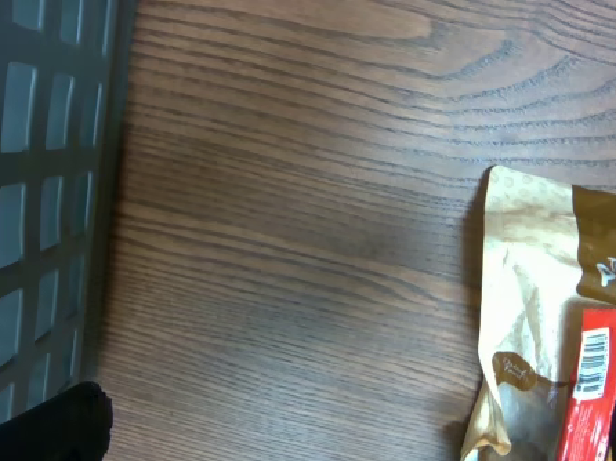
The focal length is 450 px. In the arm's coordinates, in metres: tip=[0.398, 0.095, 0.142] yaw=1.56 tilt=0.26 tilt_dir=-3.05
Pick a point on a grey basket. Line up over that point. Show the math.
Grey basket: pixel (10, 57)
Where the gripper would land: (356, 257)
Error right in the image ≈ -0.099 m
Error up in the image ≈ 0.080 m
Image right, in the arm's axes = (cos(yaw), sin(yaw)) = (cos(1.56), sin(1.56)) = (0.011, 1.000)
Image up, in the arm's axes = (-sin(yaw), cos(yaw)) = (-1.000, 0.011)
Move = error right × image right + error up × image up = -0.099 × (0.011, 1.000) + 0.080 × (-1.000, 0.011) = (-0.081, -0.098) m
Goal = tip + move = (0.398, 0.095) + (-0.081, -0.098) = (0.317, -0.003) m
Distance to move = √((-0.081)² + (-0.098)²) = 0.127 m
Lined up to begin with (within 0.02 m)? 0.127 ≥ 0.02, so no
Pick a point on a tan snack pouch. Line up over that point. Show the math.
Tan snack pouch: pixel (590, 249)
Where the gripper would land: (356, 257)
Error right in the image ≈ 0.112 m
Error up in the image ≈ 0.011 m
Image right, in the arm's axes = (cos(yaw), sin(yaw)) = (cos(1.56), sin(1.56)) = (0.011, 1.000)
Image up, in the arm's axes = (-sin(yaw), cos(yaw)) = (-1.000, 0.011)
Move = error right × image right + error up × image up = 0.112 × (0.011, 1.000) + 0.011 × (-1.000, 0.011) = (-0.010, 0.112) m
Goal = tip + move = (0.398, 0.095) + (-0.010, 0.112) = (0.388, 0.207) m
Distance to move = √((-0.010)² + 0.112²) = 0.112 m
Lined up to begin with (within 0.02 m)? 0.112 ≥ 0.02, so no
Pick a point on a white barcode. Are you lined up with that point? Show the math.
White barcode: pixel (595, 338)
Where the gripper would land: (356, 257)
Error right in the image ≈ 0.107 m
Error up in the image ≈ -0.025 m
Image right, in the arm's axes = (cos(yaw), sin(yaw)) = (cos(1.56), sin(1.56)) = (0.011, 1.000)
Image up, in the arm's axes = (-sin(yaw), cos(yaw)) = (-1.000, 0.011)
Move = error right × image right + error up × image up = 0.107 × (0.011, 1.000) + (-0.025) × (-1.000, 0.011) = (0.026, 0.107) m
Goal = tip + move = (0.398, 0.095) + (0.026, 0.107) = (0.424, 0.202) m
Distance to move = √(0.026² + 0.107²) = 0.110 m
Lined up (within 0.02 m)? 0.110 ≥ 0.02, so no
